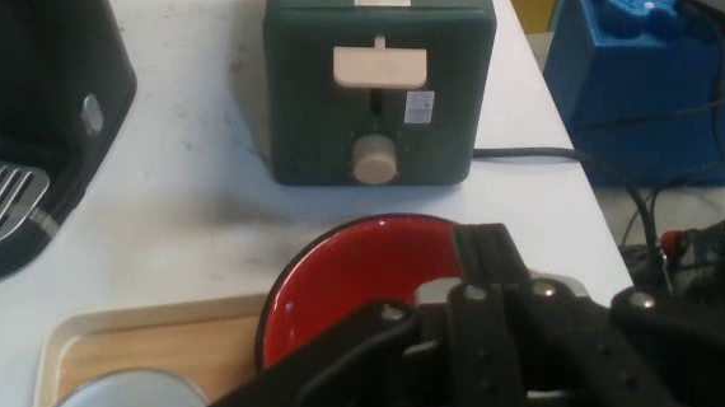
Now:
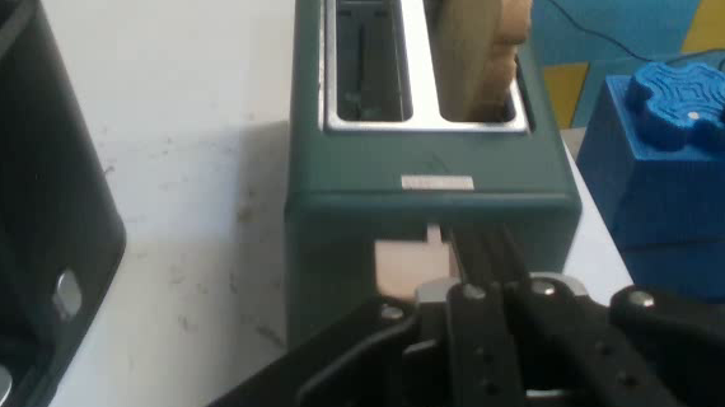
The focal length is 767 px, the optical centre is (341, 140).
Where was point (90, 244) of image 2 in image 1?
[109, 78]
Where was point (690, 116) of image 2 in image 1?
[646, 5]
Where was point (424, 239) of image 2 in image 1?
[372, 46]
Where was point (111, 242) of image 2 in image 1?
[125, 82]
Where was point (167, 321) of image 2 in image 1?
[173, 144]
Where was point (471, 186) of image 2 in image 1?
[408, 4]
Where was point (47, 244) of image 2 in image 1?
[75, 69]
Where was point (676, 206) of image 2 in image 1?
[633, 92]
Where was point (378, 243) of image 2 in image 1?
[336, 49]
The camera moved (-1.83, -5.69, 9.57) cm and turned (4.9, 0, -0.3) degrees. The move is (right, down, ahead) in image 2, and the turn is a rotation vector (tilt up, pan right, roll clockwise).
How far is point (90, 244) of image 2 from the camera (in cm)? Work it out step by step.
In image 1: (109, 78)
Lens distortion: small
With the camera's turn undone = (109, 78) rotated by (-4.9, 0, 0.3) degrees = (110, 143)
Disparity in y = 143 - 244 = -101 px
Pixels from centre = 143 - 140 = 3 px
Depth = (focal length * move down - pixels from centre * move ahead) / disparity = (767 * (-5.69) - 3 * 9.57) / (-101) = (-4364.23 - 28.71) / (-101) = -4392.94 / (-101) = 43.5 cm
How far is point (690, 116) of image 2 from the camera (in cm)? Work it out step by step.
In image 1: (646, 5)
Lens distortion: small
With the camera's turn undone = (646, 5) rotated by (-4.9, 0, 0.3) degrees = (643, 73)
Disparity in x = 643 - 690 = -47 px
Pixels from centre = 643 - 341 = 302 px
Depth = (focal length * move right - pixels from centre * move ahead) / disparity = (767 * (-1.83) - 302 * 9.57) / (-47) = (-1403.61 - 2890.14) / (-47) = -4293.75 / (-47) = 91.4 cm
